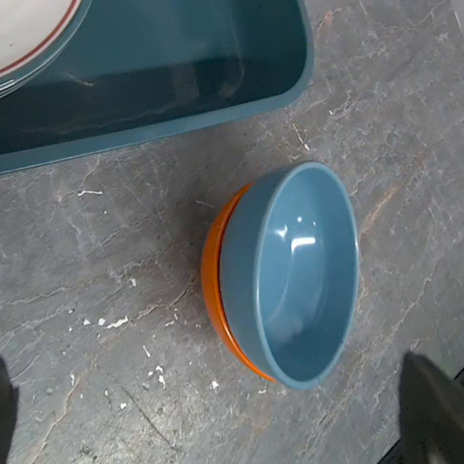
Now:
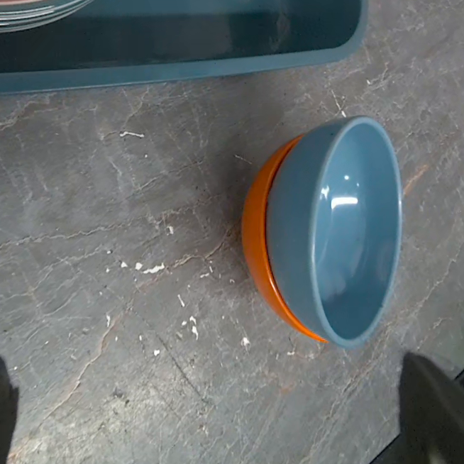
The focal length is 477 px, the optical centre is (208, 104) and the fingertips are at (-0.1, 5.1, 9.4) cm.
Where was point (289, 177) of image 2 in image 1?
[237, 228]
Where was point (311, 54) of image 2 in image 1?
[259, 103]
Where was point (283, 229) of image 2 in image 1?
[233, 280]
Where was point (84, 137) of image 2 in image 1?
[41, 201]
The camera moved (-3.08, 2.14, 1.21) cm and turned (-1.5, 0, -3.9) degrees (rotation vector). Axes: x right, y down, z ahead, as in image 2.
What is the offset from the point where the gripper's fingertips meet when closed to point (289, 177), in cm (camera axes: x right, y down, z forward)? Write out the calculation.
In image 1: (237, 228)
Lens distortion: small
With the camera's turn undone = (237, 228) rotated by (1.5, 0, 3.9) degrees = (229, 216)
Disparity in x = 229 − 289 = -60 px
Pixels from centre = 229 − 208 = 21 px
Depth = (focal length × move right − pixels from centre × move ahead) / disparity = (477 × (-3.08) − 21 × 1.21) / (-60) = (-1469.16 − 25.41) / (-60) = -1494.57 / (-60) = 24.9 cm
Right of the camera ≈ 4.2 cm
Down from the camera ≈ 3.6 cm
Offset = (right, down, depth) − fingertips = (4.2, 3.6, 24.9) − (-0.1, 5.1, 9.4) = (4.3, -1.5, 15.5) cm
Between the fingers? no
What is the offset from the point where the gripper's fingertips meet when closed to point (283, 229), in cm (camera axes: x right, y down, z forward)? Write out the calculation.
In image 1: (233, 280)
Lens distortion: small
With the camera's turn undone = (233, 280) rotated by (1.5, 0, 3.9) degrees = (221, 267)
Disparity in x = 221 − 283 = -62 px
Pixels from centre = 221 − 208 = 13 px
Depth = (focal length × move right − pixels from centre × move ahead) / disparity = (477 × (-3.08) − 13 × 1.21) / (-62) = (-1469.16 − 15.73) / (-62) = -1484.89 / (-62) = 23.9 cm
Right of the camera ≈ 3.8 cm
Down from the camera ≈ 5.9 cm
Offset = (right, down, depth) − fingertips = (3.8, 5.9, 23.9) − (-0.1, 5.1, 9.4) = (3.9, 0.8, 14.5) cm
Between the fingers? no
